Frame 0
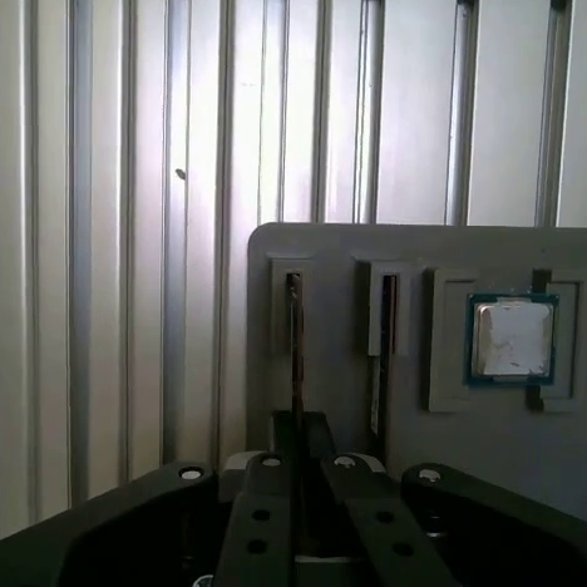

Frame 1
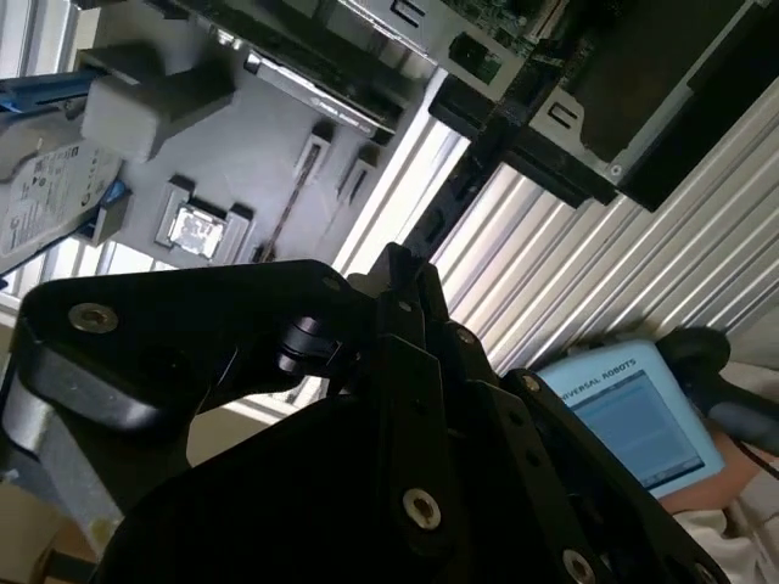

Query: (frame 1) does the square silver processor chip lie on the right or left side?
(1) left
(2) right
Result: 1
